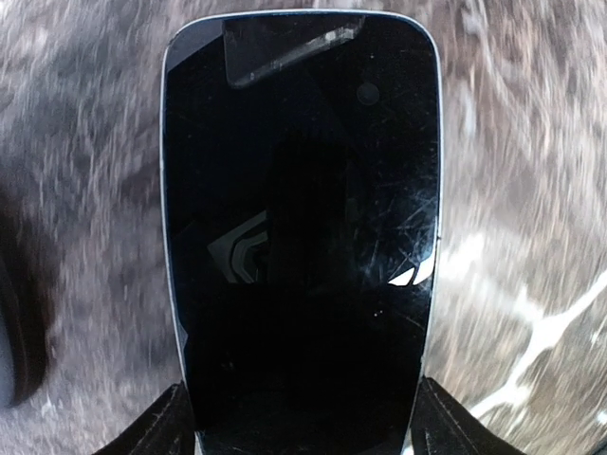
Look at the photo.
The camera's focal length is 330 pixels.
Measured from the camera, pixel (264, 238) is 8 cm away.
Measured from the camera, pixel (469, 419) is 6 cm away.
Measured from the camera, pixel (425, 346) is 9 cm away.
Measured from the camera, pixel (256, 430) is 9 cm away.
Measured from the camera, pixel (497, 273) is 9 cm away.
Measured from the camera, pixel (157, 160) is 9 cm away.
